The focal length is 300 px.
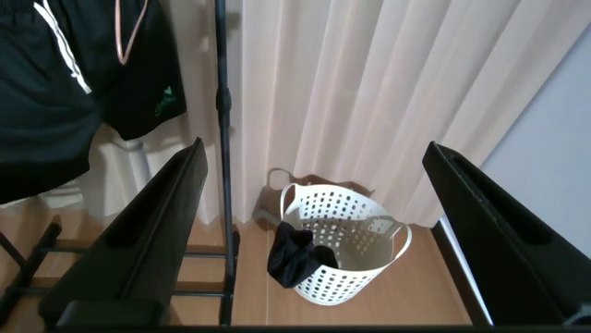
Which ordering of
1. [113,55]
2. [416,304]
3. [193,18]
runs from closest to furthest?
[113,55], [193,18], [416,304]

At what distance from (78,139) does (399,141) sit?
992 mm

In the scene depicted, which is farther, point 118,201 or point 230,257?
point 118,201

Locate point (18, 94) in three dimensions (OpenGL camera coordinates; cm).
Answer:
(-50.7, 13.2, -54.2)

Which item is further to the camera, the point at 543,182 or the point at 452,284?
the point at 452,284

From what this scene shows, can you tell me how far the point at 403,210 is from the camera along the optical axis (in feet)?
4.686

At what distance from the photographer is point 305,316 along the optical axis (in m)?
1.134

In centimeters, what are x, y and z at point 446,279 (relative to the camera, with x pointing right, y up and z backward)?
(69.6, -51.6, -135.0)

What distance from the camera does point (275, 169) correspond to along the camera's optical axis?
1209 mm

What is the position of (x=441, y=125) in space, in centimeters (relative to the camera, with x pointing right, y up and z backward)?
(53.3, 14.8, -107.0)

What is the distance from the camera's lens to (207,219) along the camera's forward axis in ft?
4.334

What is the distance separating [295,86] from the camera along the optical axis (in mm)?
937

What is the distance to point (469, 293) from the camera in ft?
4.113

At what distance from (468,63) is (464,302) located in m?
0.993

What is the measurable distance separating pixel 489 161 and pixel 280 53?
0.924 meters

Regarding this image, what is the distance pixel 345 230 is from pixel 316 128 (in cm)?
52.2

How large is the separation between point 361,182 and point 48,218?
1.340 meters

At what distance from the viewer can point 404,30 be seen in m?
0.830

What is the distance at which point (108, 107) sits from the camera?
710mm

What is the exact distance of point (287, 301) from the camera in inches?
45.93

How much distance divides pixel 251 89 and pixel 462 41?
631 millimetres

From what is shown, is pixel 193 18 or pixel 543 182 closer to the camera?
pixel 193 18

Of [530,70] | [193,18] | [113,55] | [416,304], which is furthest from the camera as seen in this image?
[416,304]
